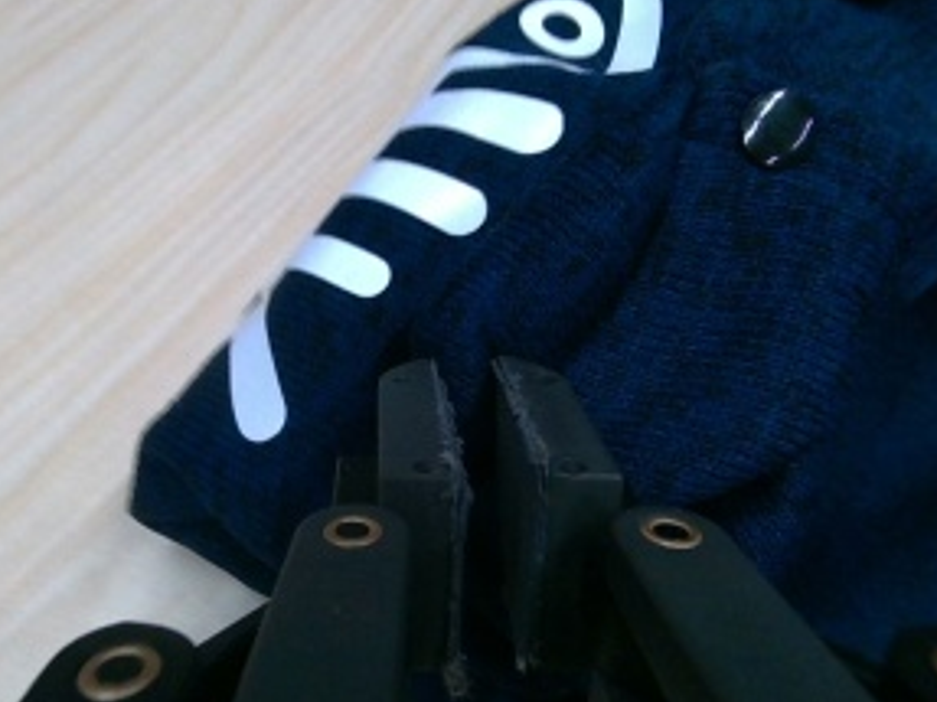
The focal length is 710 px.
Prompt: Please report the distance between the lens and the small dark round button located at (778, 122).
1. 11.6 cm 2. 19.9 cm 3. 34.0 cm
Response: 1

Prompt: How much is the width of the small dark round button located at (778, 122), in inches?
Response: 0.4 in.

